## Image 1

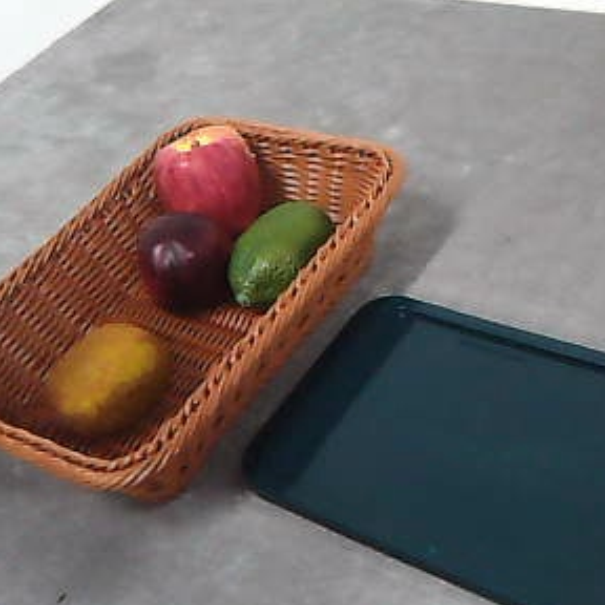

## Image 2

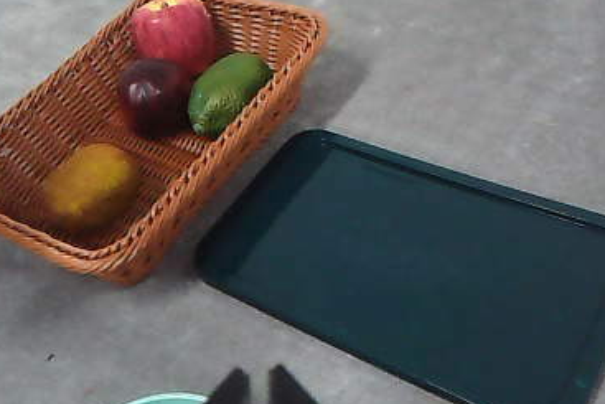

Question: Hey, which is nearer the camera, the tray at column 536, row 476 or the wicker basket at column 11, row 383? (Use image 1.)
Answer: the tray

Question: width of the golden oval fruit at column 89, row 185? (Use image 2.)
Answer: about 7.3 centimetres

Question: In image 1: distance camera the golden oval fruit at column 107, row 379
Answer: about 52.5 centimetres

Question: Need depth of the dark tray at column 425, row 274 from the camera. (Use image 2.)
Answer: about 48.0 centimetres

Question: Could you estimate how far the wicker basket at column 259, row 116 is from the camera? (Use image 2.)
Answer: about 53.2 centimetres

